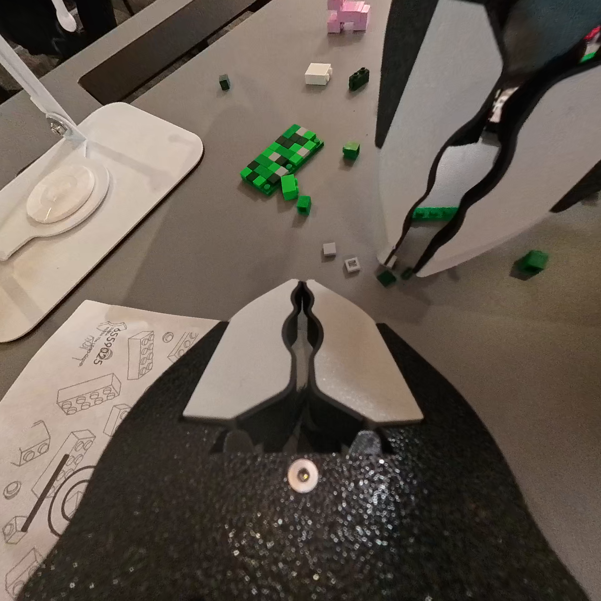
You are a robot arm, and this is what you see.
the spot at 26,226 distance from lens (millimeters):
214
range the spot at 164,96 to the spot at 92,29 (millimeters):
1866
camera-to-spot at 484,6 distance (millimeters):
71
